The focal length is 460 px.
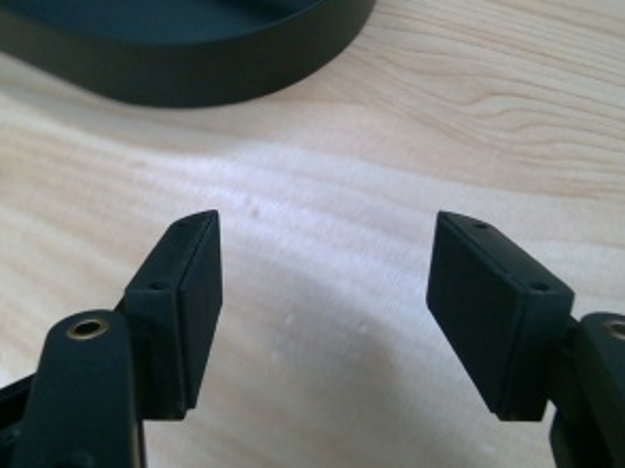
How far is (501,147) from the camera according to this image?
0.16 meters

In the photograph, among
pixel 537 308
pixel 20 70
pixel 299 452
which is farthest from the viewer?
pixel 20 70

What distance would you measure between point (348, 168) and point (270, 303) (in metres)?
0.05

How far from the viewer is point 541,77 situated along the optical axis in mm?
170

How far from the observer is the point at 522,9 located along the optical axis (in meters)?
0.18

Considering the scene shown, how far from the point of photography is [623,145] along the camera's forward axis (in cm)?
16.0

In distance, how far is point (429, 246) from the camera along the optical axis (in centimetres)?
14.1

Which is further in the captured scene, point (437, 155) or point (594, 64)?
point (594, 64)

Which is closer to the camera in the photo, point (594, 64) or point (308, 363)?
point (308, 363)

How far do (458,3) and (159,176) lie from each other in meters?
0.13

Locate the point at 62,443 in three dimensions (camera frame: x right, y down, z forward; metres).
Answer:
(-0.027, 0.022, 0.048)

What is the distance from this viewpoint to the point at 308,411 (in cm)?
12.0

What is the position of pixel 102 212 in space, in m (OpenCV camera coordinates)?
(-0.065, -0.007, 0.139)

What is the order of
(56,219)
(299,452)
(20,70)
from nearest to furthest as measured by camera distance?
1. (299,452)
2. (56,219)
3. (20,70)

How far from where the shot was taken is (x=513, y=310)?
0.243 ft

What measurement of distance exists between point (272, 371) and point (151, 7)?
140mm

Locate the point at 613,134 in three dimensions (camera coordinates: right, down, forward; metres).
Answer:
(0.103, -0.034, 0.162)

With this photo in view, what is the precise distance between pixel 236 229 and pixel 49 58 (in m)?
0.09

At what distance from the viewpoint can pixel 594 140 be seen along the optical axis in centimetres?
16.0

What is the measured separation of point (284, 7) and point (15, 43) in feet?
0.31

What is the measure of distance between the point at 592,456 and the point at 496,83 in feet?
0.45

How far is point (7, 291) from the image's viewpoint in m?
0.13
